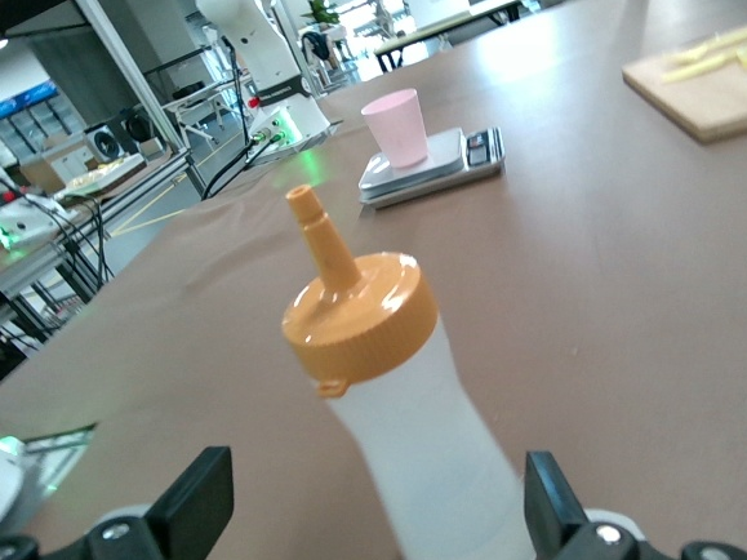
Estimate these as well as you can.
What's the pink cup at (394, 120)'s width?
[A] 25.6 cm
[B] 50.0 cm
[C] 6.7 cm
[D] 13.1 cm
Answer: C
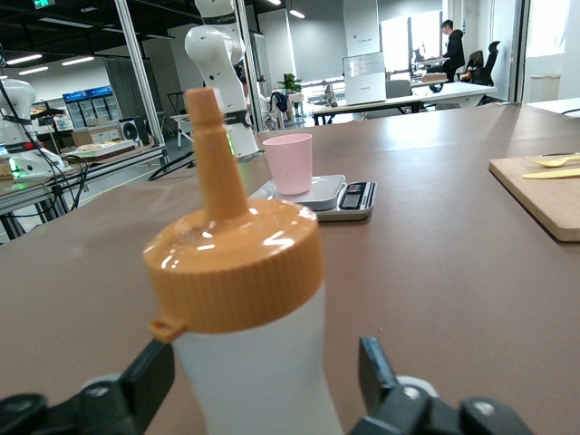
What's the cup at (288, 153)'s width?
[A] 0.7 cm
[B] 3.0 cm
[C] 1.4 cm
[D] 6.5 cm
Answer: D
